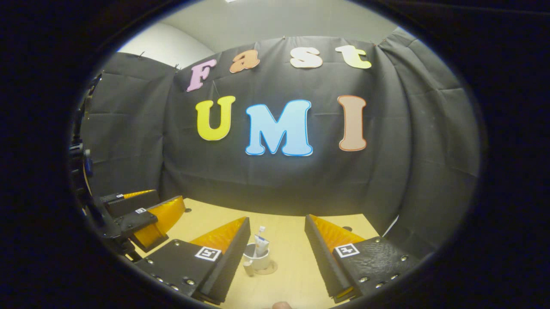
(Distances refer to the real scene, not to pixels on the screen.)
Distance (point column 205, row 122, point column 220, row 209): 61.1 cm
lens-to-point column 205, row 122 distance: 76.0 cm
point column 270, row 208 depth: 71.3 cm
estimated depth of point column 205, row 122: 76.1 cm
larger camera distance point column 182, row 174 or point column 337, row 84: point column 182, row 174
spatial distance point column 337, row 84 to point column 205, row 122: 81.3 cm
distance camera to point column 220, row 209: 70.2 cm
